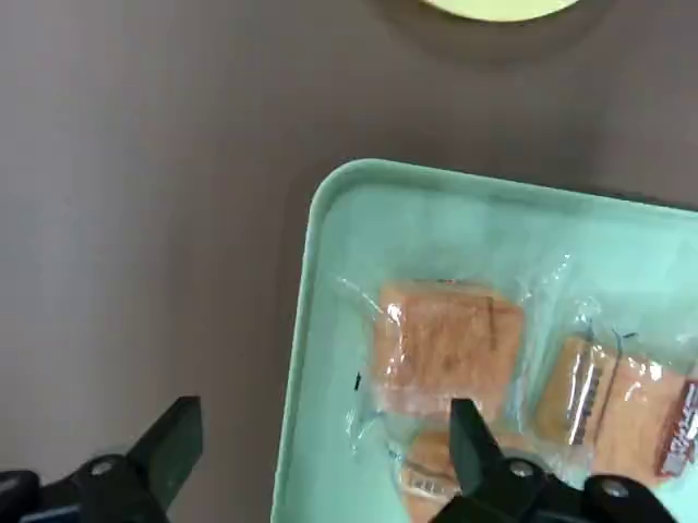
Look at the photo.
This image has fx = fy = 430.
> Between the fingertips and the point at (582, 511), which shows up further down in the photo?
In the photo, the point at (582, 511) appears further down.
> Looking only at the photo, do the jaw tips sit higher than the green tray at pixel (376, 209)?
No.
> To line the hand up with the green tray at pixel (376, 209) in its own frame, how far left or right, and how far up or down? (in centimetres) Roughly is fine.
Shift 2 cm right and 7 cm up.
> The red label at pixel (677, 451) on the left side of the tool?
no
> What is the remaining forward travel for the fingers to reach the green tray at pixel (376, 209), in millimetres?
Approx. 103 mm.
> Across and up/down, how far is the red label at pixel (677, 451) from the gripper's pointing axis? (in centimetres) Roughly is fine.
It's 20 cm right and 7 cm down in the gripper's frame.
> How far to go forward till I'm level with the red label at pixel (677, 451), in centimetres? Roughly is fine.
9 cm more.
